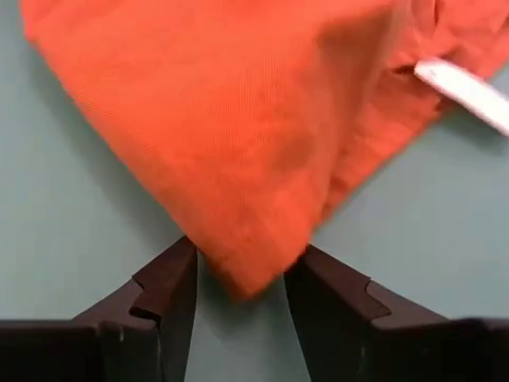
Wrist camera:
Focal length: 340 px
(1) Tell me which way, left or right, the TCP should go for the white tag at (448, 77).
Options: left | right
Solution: right
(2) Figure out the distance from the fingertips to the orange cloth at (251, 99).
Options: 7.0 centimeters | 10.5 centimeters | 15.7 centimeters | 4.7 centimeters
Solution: 4.7 centimeters
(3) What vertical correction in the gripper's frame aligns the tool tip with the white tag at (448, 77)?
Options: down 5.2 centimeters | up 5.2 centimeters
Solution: up 5.2 centimeters
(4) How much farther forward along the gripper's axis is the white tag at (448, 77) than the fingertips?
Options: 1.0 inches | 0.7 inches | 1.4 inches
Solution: 1.4 inches
